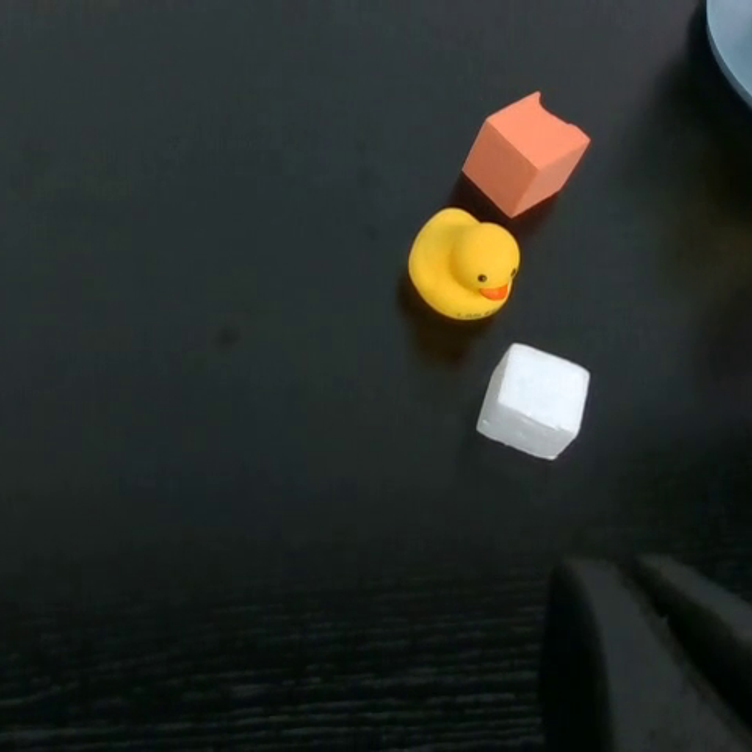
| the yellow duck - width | 5.3cm. |
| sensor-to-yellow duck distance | 44.2cm. |
